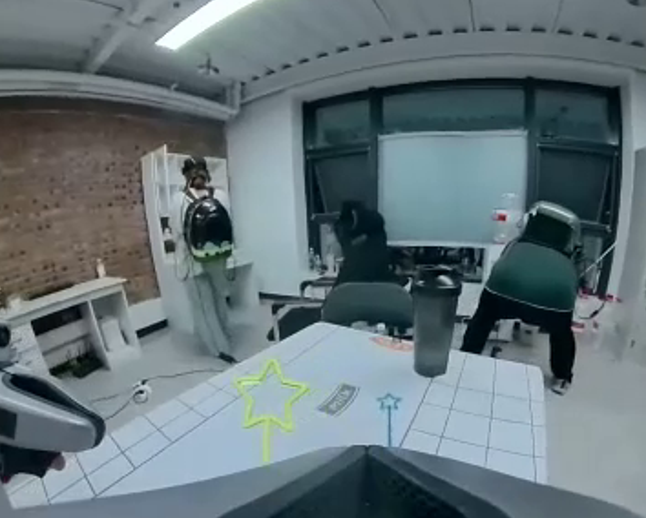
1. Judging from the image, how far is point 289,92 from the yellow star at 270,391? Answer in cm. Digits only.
357.8
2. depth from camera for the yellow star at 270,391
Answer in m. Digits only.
0.475
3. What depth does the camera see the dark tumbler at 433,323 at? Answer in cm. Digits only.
45.4
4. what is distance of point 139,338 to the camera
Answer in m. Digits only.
2.816
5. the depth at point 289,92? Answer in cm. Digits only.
322.6
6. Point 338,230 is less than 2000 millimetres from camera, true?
no
